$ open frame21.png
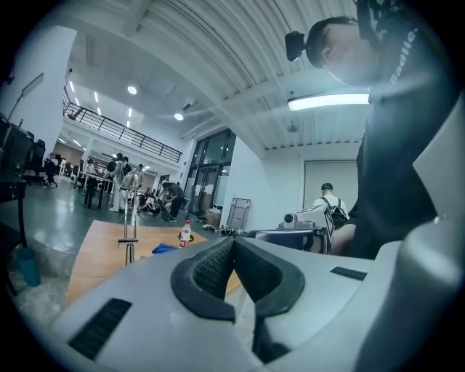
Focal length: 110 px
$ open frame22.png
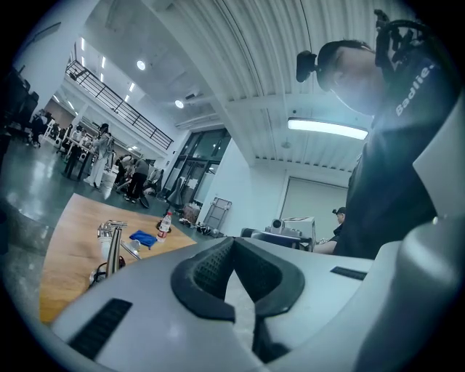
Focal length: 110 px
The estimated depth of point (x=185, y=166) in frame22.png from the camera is 5.26 metres.
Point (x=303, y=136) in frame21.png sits 2.17 metres from the camera.
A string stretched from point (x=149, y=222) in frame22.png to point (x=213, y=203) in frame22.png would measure 2.54 metres.
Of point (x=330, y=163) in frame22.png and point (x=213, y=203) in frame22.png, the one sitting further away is point (x=213, y=203) in frame22.png.
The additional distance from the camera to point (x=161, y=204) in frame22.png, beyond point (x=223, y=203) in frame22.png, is 0.64 metres.
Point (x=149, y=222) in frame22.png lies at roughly 0.88 metres from the camera.
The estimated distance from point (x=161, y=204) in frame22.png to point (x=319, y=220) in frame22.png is 5.30 metres.
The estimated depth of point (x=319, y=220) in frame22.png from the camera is 2.27 metres.
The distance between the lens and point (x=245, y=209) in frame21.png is 3.13 metres.
